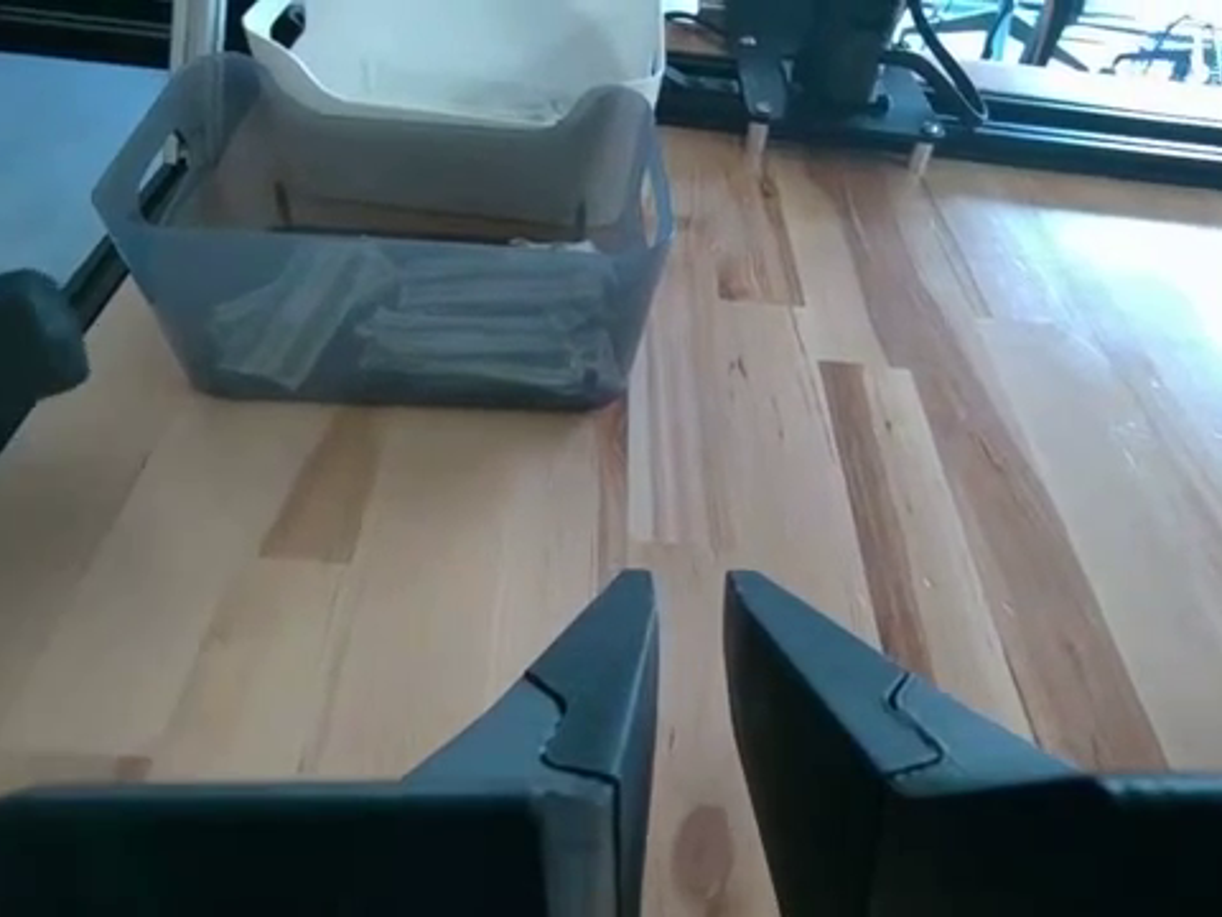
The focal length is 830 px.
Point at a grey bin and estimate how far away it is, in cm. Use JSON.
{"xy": [383, 263], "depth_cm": 28.4}
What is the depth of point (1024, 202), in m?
0.504
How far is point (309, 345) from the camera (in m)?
0.305
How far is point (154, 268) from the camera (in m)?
0.277
